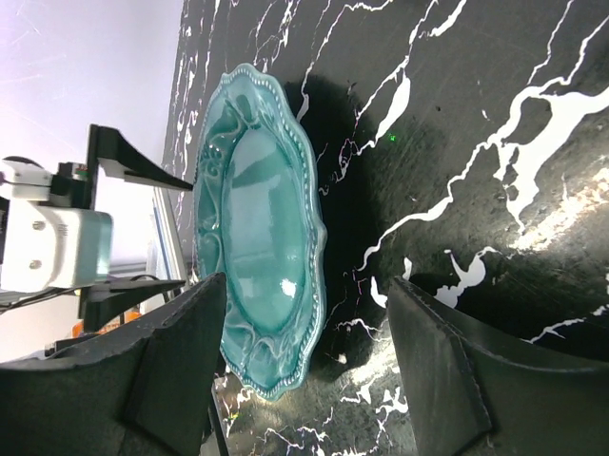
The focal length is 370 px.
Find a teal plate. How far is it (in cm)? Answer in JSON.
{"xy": [261, 230], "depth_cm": 24.9}
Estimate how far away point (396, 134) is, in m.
0.146
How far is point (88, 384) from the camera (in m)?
0.057
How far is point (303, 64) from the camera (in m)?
0.201
